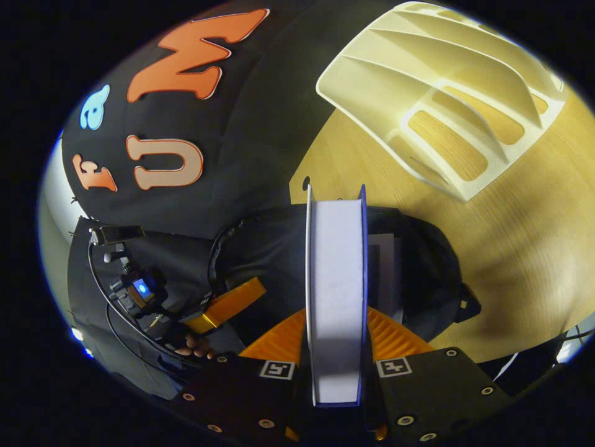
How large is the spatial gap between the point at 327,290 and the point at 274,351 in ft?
0.170

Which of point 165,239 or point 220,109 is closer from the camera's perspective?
point 220,109

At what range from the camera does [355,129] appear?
437 millimetres

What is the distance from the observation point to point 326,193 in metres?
0.532

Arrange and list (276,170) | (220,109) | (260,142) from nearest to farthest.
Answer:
(220,109), (260,142), (276,170)

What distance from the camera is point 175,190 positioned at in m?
0.711

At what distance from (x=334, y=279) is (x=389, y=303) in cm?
18.4

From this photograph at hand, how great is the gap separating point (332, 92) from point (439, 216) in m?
0.252

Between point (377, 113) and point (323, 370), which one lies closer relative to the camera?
point (323, 370)

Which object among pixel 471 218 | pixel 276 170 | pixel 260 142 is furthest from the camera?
pixel 276 170

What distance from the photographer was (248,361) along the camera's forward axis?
67 millimetres

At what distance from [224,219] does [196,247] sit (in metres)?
0.224

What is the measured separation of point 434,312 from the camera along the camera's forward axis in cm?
18.6

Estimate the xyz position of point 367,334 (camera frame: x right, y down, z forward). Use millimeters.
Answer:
(37, 72, 93)

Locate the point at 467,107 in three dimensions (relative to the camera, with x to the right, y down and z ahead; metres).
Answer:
(0.230, -0.199, 0.158)

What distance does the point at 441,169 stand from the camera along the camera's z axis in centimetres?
21.7

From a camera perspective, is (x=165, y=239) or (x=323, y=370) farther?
(x=165, y=239)

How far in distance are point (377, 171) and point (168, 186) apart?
0.757m

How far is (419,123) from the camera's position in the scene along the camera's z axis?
25.1 cm

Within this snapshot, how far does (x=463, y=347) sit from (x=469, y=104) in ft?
1.284

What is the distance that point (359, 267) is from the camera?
11.2cm

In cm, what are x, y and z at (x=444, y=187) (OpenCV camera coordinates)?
(14.4, -4.3, 15.8)

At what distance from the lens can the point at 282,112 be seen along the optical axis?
0.513m
